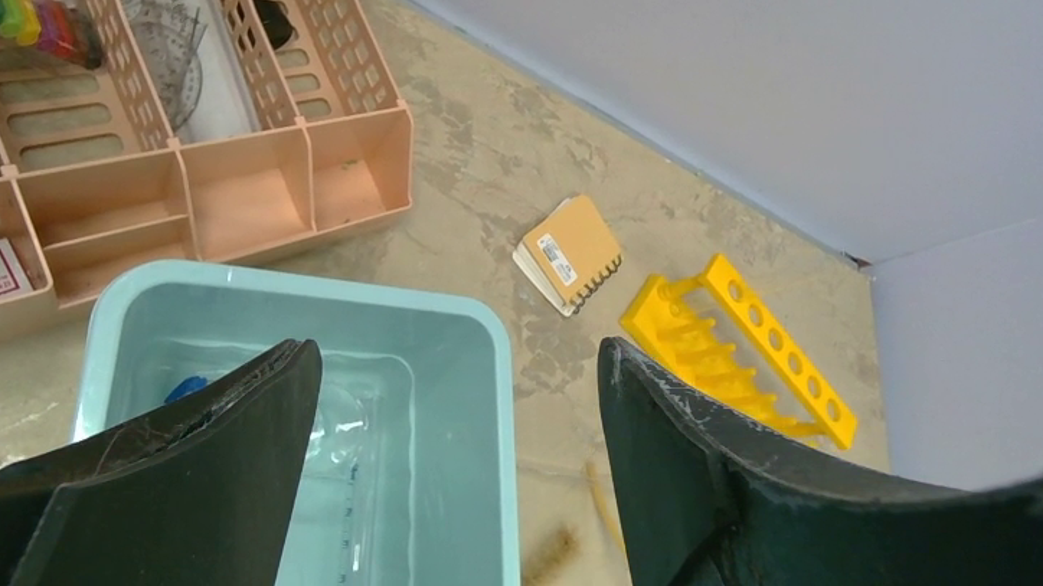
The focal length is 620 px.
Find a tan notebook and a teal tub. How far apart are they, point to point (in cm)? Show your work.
Tan notebook: pixel (566, 255), depth ≈ 59.1 cm
Teal tub: pixel (405, 508), depth ≈ 42.4 cm
Difference across the image ≈ 21.6 cm
Depth difference = 59.1 - 42.4 = 16.7 cm
Distance = √(difference across the image² + depth difference²) = √(21.6² + 16.7²) = 27.3 cm
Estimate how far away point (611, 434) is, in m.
0.13
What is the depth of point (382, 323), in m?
0.36
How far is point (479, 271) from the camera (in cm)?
55.0
